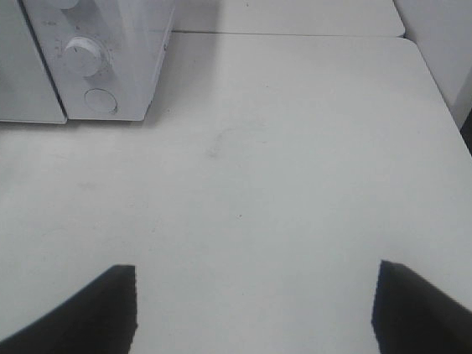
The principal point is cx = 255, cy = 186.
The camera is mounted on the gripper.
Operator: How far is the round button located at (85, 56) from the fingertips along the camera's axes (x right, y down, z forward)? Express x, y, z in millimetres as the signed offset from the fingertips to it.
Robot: (-176, -163, 314)
